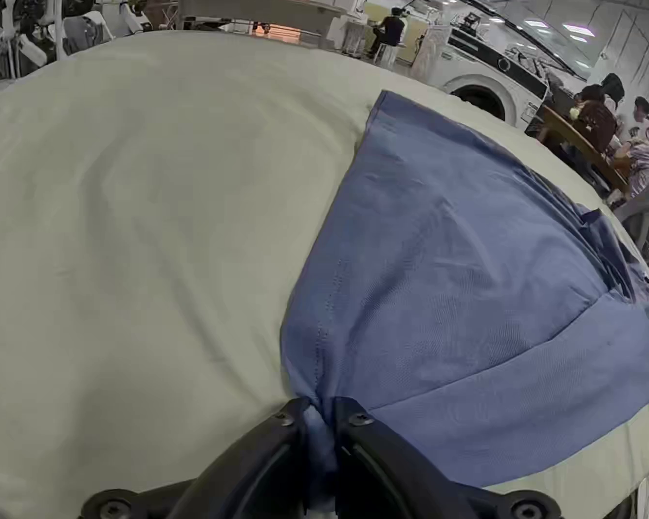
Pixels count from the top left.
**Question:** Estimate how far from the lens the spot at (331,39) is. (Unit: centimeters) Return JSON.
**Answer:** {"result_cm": 441.7}

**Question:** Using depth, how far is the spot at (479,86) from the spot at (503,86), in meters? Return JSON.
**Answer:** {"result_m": 0.121}

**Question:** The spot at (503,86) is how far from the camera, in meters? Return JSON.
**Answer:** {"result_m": 0.980}

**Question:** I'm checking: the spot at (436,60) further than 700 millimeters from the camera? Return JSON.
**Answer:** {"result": true}

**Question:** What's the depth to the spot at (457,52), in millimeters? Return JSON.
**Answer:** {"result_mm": 930}

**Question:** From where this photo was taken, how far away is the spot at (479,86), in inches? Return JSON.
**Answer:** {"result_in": 40.4}

